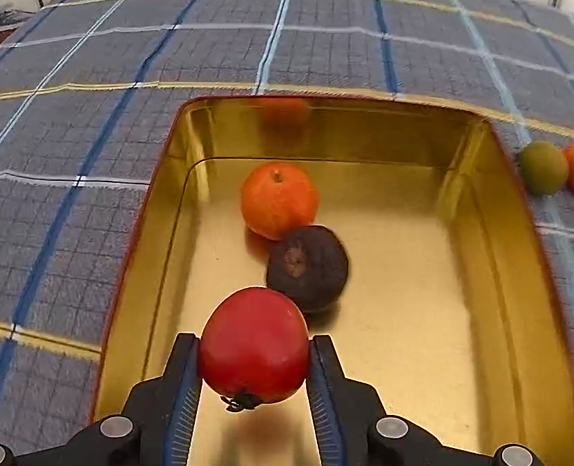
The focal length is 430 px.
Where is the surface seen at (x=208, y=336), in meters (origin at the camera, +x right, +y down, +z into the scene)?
(-0.020, 0.027, 0.107)

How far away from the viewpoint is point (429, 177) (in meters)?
0.253

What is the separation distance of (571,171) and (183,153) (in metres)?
0.255

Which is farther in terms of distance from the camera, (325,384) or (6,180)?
(6,180)

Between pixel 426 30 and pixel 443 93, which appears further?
pixel 426 30

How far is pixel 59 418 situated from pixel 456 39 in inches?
17.73

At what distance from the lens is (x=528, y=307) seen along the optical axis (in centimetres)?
17.2

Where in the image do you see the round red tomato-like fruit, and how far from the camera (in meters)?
(253, 354), 0.101 meters

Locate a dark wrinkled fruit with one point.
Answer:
[307, 268]

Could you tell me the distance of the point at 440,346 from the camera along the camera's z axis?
189 mm

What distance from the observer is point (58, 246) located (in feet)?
0.724

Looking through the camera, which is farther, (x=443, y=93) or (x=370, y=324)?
(x=443, y=93)

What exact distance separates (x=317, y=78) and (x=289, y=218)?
16.3 cm

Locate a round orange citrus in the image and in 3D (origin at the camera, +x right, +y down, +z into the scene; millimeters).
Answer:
(279, 199), at (-4, -16, 204)

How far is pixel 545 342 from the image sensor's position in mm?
154

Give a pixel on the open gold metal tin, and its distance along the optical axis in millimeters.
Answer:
(512, 253), 190 millimeters

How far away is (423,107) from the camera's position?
22.0cm

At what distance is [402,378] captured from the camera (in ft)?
0.590

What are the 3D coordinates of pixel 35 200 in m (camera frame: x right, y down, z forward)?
(-0.163, -0.022, 0.242)

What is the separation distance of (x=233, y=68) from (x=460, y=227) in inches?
8.49

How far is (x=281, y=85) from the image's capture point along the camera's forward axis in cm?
31.2
